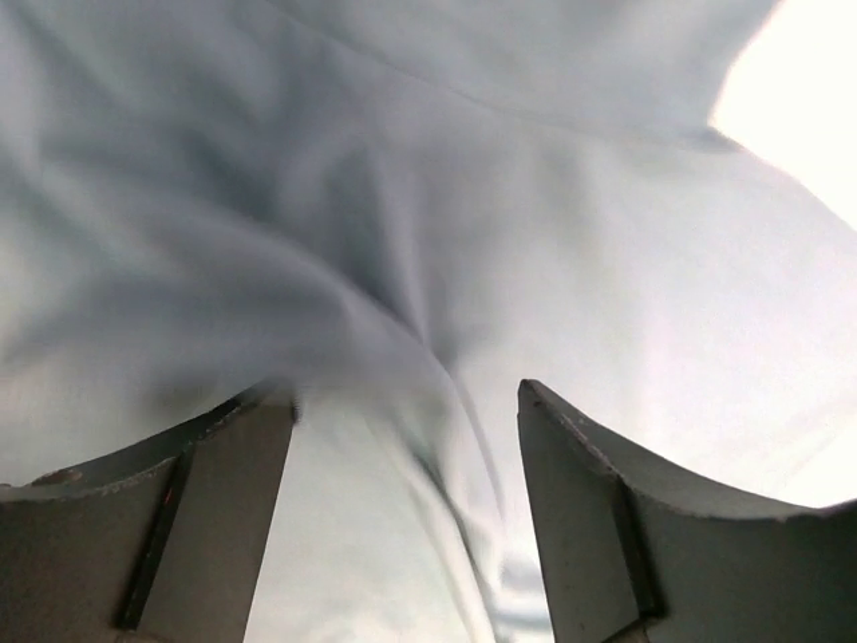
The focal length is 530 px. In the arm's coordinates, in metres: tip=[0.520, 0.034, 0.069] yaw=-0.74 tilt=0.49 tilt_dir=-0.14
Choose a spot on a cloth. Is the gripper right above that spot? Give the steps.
Cloth: at (399, 208)
Spot straight below the gripper: (364, 315)
Offset right in the picture ≈ 0.016 m
Offset up in the picture ≈ 0.033 m
Picture right, in the arm's axes = (cos(yaw), sin(yaw)) = (cos(-0.74), sin(-0.74)) = (0.738, -0.674)
Picture up, in the arm's axes = (-sin(yaw), cos(yaw)) = (0.674, 0.738)
Move = offset right · picture right + offset up · picture up = 0.016 · (0.738, -0.674) + 0.033 · (0.674, 0.738) = (0.034, 0.014) m
Goal = tip + move = (0.520, 0.034) + (0.034, 0.014) = (0.554, 0.048) m
Distance to move = √(0.034² + 0.014²) = 0.037 m
Lined up (within 0.02 m)? 0.037 ≥ 0.02, so no
